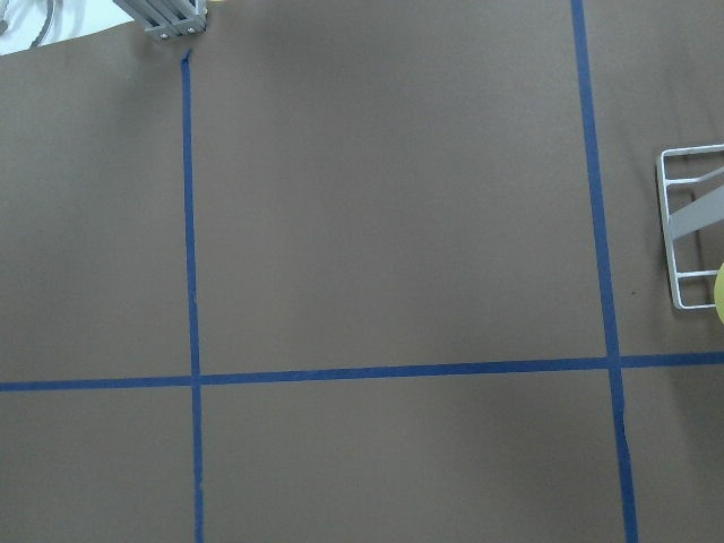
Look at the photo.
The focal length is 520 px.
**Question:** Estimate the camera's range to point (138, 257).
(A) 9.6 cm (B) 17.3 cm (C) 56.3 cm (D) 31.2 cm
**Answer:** (C) 56.3 cm

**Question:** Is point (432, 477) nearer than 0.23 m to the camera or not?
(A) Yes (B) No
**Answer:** (B) No

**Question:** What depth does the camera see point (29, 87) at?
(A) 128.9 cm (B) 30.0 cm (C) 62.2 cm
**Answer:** (C) 62.2 cm

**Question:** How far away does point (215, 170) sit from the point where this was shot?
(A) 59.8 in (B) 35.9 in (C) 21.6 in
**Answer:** (C) 21.6 in

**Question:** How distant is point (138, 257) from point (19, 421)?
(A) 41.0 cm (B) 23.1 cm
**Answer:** (B) 23.1 cm

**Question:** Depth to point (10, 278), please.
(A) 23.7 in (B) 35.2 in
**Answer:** (A) 23.7 in

